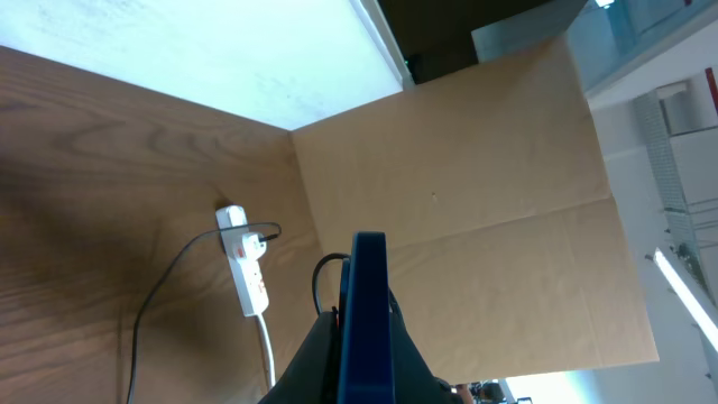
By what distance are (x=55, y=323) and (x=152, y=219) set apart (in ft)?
0.61

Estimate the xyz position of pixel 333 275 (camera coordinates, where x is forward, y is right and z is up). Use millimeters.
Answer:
(1095, -85, -219)

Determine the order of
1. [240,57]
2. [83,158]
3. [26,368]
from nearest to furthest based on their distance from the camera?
[26,368], [83,158], [240,57]

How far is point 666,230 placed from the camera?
2.96 metres

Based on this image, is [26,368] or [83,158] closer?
[26,368]

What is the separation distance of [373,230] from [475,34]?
0.59 meters

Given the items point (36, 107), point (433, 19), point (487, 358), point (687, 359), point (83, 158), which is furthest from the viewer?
point (687, 359)

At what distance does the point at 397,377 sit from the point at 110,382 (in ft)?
1.61

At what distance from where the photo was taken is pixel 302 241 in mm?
987

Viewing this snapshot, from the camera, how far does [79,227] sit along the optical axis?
1.397ft

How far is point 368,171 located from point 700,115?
2.90 m

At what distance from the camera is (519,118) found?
35.27 inches

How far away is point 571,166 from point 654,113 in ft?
8.77

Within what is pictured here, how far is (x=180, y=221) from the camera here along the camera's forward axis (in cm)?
58.2

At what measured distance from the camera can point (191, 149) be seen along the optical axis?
25.77 inches

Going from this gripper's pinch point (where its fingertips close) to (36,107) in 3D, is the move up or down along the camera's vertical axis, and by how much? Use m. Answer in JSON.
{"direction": "up", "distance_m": 0.143}

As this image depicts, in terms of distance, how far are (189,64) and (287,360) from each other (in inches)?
23.48

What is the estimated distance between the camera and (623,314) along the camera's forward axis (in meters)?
0.87

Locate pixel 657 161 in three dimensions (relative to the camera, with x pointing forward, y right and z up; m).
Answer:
(2.884, 2.365, 0.331)

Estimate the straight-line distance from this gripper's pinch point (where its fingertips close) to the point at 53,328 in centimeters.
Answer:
43.5

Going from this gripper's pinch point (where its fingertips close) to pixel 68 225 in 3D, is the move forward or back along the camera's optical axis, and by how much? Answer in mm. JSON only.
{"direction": "forward", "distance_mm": 320}

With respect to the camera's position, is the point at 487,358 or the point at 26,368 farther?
the point at 487,358

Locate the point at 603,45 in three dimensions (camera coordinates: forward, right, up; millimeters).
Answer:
(2853, 1904, 1241)

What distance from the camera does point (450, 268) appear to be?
0.97 metres

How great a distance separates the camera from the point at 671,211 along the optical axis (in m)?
2.86

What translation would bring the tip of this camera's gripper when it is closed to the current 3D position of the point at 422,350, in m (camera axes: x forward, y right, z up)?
(0.918, 0.169, -0.379)

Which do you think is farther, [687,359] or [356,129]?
[687,359]
